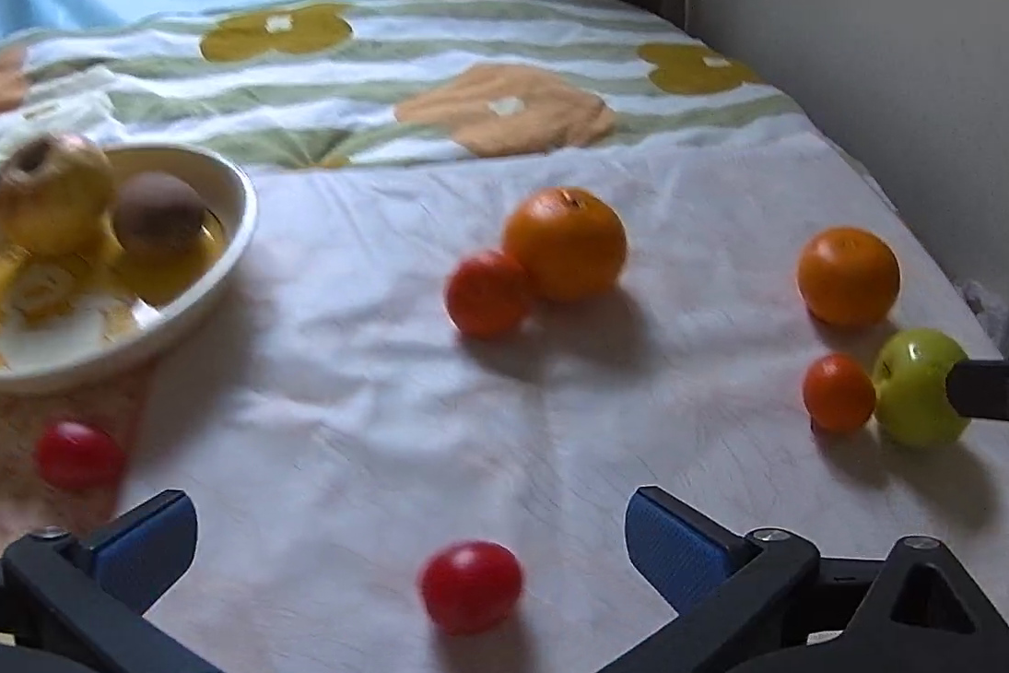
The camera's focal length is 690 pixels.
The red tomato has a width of 1.3 inches.
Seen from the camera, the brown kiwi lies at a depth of 13.0 inches.
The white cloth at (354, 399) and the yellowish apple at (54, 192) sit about 7.7 inches from each other.
